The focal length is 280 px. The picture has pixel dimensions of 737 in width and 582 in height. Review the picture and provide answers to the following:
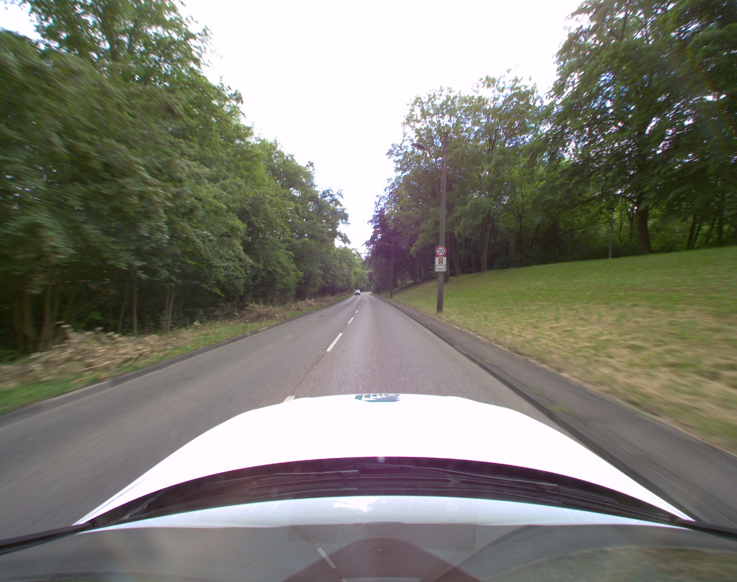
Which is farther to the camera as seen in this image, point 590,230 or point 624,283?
point 590,230

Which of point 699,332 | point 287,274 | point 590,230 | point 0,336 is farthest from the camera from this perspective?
point 590,230

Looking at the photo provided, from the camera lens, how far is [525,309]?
1033cm

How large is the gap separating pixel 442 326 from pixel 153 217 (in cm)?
960

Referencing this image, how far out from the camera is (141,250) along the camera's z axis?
7611mm

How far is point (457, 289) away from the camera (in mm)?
25002

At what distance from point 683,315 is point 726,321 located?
0.83 metres

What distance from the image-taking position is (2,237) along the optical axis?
511 cm

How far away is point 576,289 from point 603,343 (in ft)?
22.0

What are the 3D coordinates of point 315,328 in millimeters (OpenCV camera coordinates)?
(-2468, 1631, 11750)

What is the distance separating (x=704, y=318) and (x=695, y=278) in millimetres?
3497

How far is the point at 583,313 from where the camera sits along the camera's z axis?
765cm

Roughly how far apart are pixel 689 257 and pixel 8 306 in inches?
907

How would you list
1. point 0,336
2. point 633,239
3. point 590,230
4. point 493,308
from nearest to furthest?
point 0,336 < point 493,308 < point 633,239 < point 590,230

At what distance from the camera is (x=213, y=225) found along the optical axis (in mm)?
10747

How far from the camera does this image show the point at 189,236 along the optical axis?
340 inches

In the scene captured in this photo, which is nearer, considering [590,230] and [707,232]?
[707,232]

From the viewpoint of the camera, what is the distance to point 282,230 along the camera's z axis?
59.3 ft

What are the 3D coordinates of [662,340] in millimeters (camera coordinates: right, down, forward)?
(5211, 912, 4979)

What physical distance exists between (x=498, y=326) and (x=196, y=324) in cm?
1312

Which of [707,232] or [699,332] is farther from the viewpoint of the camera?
[707,232]

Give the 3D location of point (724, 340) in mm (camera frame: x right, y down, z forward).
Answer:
(5648, 805, 4444)

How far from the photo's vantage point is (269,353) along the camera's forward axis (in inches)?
270
